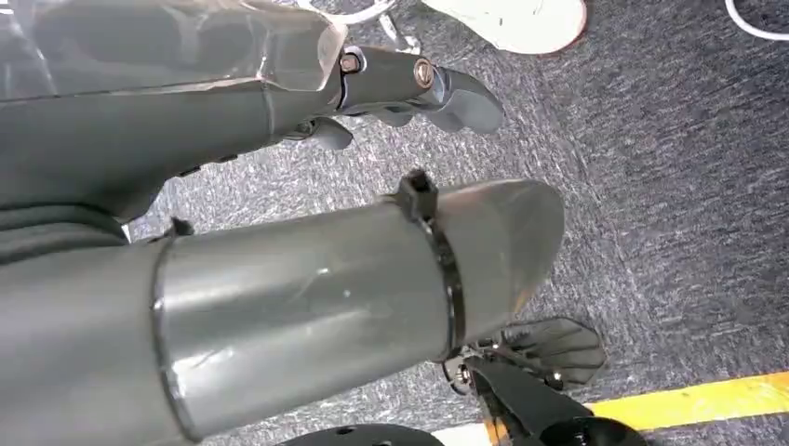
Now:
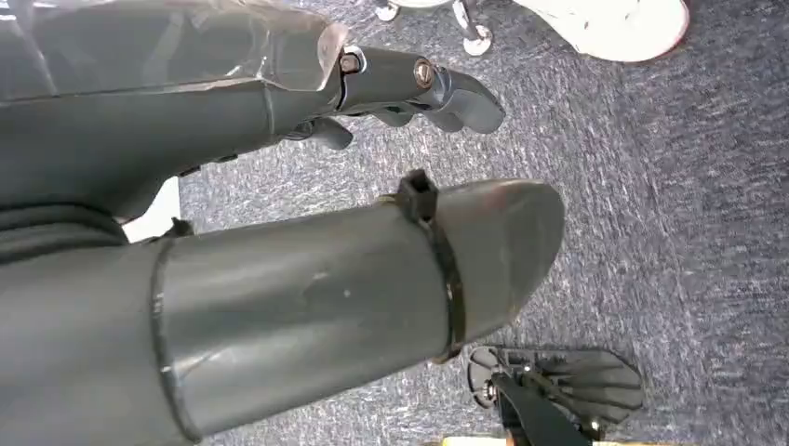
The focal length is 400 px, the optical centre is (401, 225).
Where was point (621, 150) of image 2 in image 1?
[549, 132]
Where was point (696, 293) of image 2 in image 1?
[633, 250]
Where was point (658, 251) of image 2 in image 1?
[595, 218]
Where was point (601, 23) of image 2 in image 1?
[514, 19]
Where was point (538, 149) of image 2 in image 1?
[476, 141]
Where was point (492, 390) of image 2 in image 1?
[466, 373]
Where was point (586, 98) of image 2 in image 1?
[512, 89]
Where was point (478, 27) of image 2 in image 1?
[407, 38]
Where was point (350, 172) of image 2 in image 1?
[303, 189]
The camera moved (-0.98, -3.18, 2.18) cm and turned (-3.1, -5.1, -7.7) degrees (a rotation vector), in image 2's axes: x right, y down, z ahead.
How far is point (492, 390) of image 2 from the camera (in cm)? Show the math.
Same point in image 1: (466, 373)
Lens distortion: small
Without the rotation = (466, 373) rotated by (3.1, 5.1, 7.7) degrees = (482, 361)
Parallax in y = 361 - 390 = -29 px
Pixels from centre = 361 - 225 = 136 px
Depth = (focal length · move down - pixels from centre · move ahead) / parallax = (400 · (-3.18) - 136 · 2.18) / (-29) = (-1272 - 296.48) / (-29) = -1568.48 / (-29) = 54.1 cm
